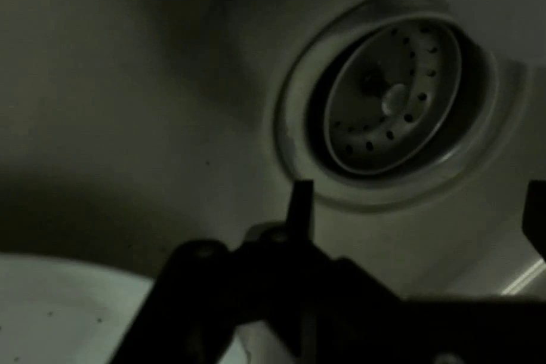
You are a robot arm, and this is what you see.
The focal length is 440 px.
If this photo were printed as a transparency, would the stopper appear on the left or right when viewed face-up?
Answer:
right
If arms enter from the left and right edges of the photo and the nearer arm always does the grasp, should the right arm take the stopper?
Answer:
yes
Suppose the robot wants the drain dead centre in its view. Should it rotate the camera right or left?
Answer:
right
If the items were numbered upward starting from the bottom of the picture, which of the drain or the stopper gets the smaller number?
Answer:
the drain
